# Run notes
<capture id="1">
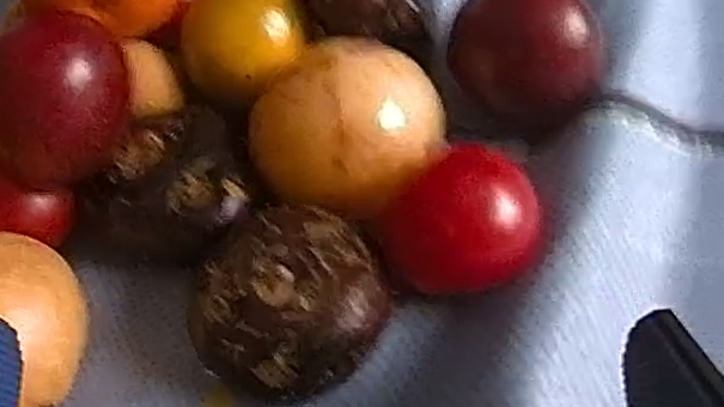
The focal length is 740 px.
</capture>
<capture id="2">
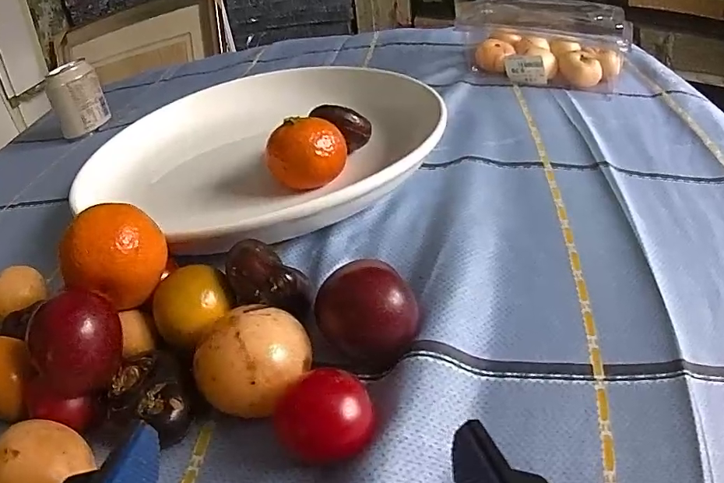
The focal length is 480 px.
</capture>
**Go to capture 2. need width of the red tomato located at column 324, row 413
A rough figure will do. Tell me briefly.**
roughly 3 cm

